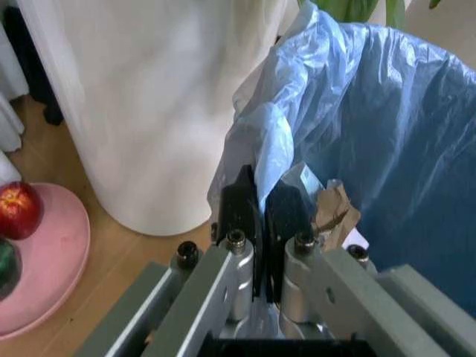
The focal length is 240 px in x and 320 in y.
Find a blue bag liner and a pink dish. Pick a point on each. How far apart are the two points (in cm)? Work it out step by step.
Blue bag liner: at (367, 103), depth ≈ 19.5 cm
Pink dish: at (53, 253), depth ≈ 44.5 cm
Offset in the image plane ≈ 47.0 cm
Depth offset = 44.5 - 19.5 = 25.0 cm
Distance = sqrt(offset in the image plane^2 + depth offset^2) = sqrt(47.0^2 + 25.0^2) = 53.2 cm
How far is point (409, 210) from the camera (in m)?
0.240
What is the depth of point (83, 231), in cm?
46.6
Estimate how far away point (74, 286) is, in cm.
42.3
